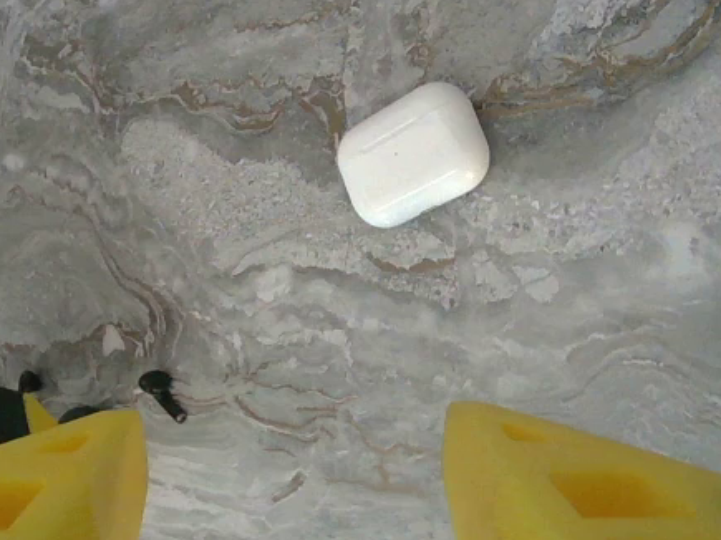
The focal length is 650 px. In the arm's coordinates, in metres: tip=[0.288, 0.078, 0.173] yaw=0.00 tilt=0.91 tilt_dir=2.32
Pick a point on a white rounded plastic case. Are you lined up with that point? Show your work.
White rounded plastic case: at (415, 153)
Going straight down, the gripper lands at: (611, 359)
Gap right in the image ≈ -0.055 m
Gap up in the image ≈ 0.075 m
Image right, in the arm's axes = (cos(yaw), sin(yaw)) = (cos(0.00), sin(0.00)) = (1.000, 0.000)
Image up, in the arm's axes = (-sin(yaw), cos(yaw)) = (0.000, 1.000)
Move = gap right × image right + gap up × image up = -0.055 × (1.000, 0.000) + 0.075 × (0.000, 1.000) = (-0.055, 0.075) m
Target = tip + move = (0.288, 0.078) + (-0.055, 0.075) = (0.233, 0.153) m
Length of the move = √((-0.055)² + 0.075²) = 0.093 m
Lined up (within 0.02 m)? 0.093 ≥ 0.02, so no
